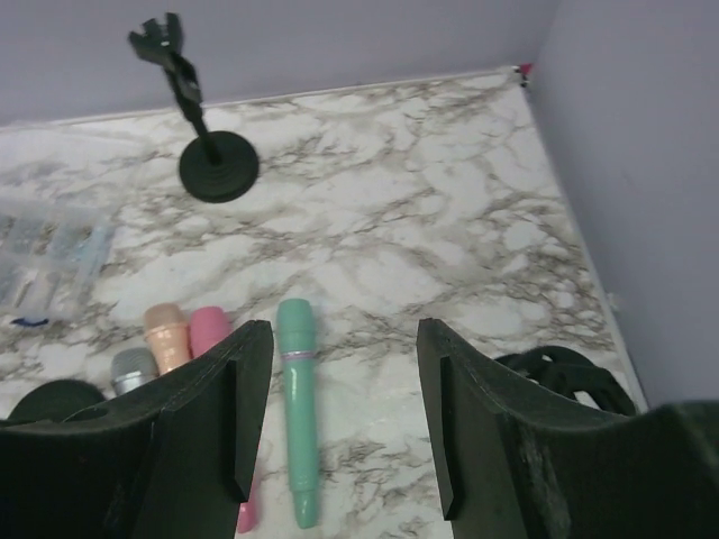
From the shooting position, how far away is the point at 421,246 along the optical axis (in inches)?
22.49

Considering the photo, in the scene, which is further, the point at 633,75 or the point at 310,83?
the point at 310,83

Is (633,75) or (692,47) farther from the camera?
(633,75)

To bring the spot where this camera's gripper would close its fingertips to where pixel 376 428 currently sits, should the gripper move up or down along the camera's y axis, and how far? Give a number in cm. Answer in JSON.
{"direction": "down", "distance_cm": 15.5}

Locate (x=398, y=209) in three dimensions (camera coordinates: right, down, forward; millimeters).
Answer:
(48, -83, 590)

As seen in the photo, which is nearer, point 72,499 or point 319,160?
point 72,499

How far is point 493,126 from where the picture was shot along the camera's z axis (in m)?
0.642

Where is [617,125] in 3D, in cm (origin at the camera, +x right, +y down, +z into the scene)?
(30.8, -17.7, 52.8)

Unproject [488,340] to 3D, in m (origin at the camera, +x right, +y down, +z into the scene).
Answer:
(0.151, 0.083, 0.529)

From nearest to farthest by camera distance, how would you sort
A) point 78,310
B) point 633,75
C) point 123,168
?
point 633,75 → point 78,310 → point 123,168

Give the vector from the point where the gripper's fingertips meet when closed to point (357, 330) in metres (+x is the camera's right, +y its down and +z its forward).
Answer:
(0.000, 0.051, 0.381)

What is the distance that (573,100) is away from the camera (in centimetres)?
60.4

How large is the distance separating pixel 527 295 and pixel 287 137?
1.287 ft

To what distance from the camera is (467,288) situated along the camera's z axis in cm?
55.2

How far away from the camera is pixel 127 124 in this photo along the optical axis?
2.079 ft

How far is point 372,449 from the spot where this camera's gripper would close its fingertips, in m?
0.378

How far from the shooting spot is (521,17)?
23.89 inches

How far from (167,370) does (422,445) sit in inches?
11.44

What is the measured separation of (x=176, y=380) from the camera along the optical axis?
9.2cm

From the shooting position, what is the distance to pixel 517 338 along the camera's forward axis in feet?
1.740

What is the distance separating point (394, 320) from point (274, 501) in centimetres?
23.8

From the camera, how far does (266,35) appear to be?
0.568 metres

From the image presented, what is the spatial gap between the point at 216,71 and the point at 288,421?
0.475 m

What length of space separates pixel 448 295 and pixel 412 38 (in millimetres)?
362

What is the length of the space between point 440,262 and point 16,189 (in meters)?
0.576

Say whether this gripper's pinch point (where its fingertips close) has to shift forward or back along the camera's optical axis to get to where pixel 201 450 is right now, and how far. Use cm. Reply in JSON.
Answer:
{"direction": "back", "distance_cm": 6.6}

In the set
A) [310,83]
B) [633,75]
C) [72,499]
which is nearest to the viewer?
[72,499]
